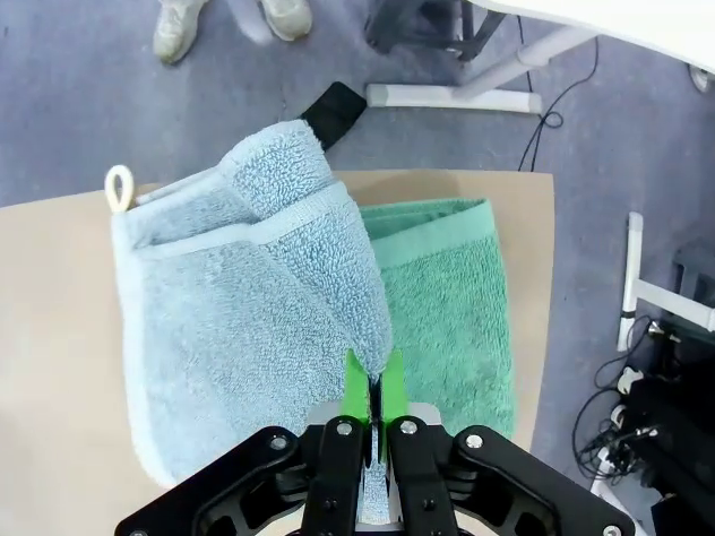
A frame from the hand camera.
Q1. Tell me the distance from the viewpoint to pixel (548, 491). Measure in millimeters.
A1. Measured from the camera, pixel (548, 491) is 77mm away.

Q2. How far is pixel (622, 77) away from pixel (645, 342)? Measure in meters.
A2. Pixel (645, 342) lies at a distance from pixel (622, 77) of about 0.994m.

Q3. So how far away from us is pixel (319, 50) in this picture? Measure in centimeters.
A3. Pixel (319, 50) sits 102.7cm from the camera.

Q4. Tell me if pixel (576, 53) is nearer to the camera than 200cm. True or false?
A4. True

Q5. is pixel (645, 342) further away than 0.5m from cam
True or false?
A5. True

